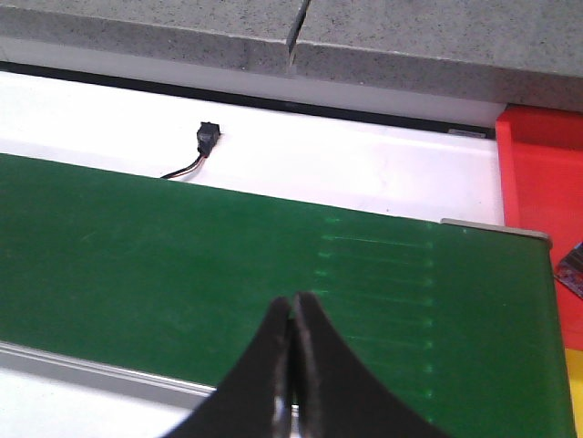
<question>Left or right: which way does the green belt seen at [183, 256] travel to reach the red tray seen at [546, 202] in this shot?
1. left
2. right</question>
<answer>2</answer>
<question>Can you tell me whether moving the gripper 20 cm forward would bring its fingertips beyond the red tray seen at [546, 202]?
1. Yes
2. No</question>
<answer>2</answer>
